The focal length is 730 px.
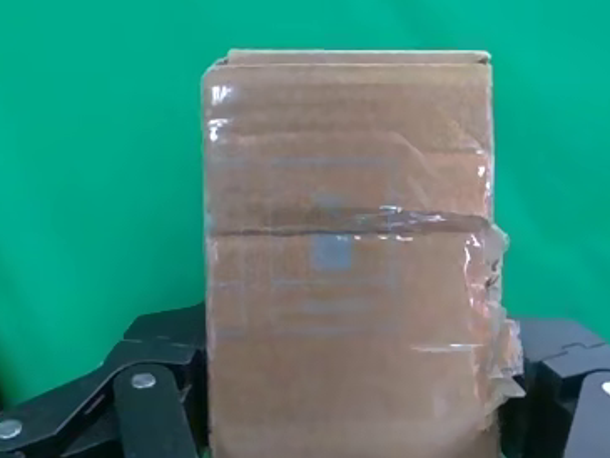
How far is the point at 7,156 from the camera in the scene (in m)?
0.41

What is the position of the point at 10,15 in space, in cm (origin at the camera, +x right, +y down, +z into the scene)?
(-16.8, -12.2, 41.8)

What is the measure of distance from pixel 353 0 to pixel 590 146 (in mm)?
165

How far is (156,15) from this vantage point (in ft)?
1.40

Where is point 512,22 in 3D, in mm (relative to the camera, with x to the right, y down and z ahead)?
(124, -123, 445)

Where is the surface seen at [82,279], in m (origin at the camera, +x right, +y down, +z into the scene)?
(-0.124, 0.029, 0.401)

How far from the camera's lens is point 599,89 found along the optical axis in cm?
44.4

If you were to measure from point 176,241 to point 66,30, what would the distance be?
0.14 metres

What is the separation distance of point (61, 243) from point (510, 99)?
273 mm

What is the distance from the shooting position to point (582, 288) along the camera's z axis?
1.395 feet

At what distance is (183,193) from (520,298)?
7.99 inches

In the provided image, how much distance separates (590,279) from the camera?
1.400 feet

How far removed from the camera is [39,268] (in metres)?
0.40

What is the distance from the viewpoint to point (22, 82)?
0.41m

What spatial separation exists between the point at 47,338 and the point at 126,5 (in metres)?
0.20

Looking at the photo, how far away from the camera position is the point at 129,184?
411mm

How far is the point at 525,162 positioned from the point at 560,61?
0.219 feet

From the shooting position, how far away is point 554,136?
0.44m
